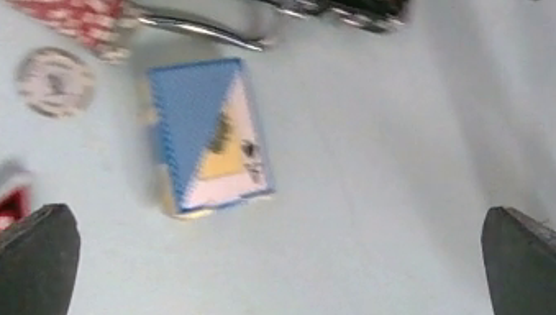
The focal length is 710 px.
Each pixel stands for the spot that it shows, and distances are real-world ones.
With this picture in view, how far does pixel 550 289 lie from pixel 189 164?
0.33 m

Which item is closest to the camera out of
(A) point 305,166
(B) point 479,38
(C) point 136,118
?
(C) point 136,118

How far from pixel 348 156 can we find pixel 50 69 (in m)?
0.21

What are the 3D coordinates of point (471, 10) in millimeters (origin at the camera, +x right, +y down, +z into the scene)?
(162, -123, 586)

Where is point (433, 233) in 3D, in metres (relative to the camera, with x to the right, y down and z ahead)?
(0.118, 0.057, 0.534)

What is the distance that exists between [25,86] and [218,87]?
0.11 meters

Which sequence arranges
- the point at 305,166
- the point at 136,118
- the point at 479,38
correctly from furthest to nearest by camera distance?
the point at 479,38, the point at 305,166, the point at 136,118

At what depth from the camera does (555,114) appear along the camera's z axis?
61.8 cm

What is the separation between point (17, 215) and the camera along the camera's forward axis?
0.39m

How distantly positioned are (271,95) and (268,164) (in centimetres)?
4.8

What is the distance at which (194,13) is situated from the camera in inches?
18.29

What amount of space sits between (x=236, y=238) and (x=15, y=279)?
34.2 cm

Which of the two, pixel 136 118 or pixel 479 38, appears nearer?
pixel 136 118

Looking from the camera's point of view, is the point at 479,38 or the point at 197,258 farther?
the point at 479,38

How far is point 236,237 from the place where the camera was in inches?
17.99

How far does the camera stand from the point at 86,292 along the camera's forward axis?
16.05 inches

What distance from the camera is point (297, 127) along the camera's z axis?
0.49 m

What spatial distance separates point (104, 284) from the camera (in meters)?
0.41

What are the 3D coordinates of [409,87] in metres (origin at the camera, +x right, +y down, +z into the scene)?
(0.101, -0.054, 0.542)

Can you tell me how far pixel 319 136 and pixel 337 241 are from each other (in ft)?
0.24

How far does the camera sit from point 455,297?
1.759 ft

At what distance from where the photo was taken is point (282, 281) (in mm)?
468
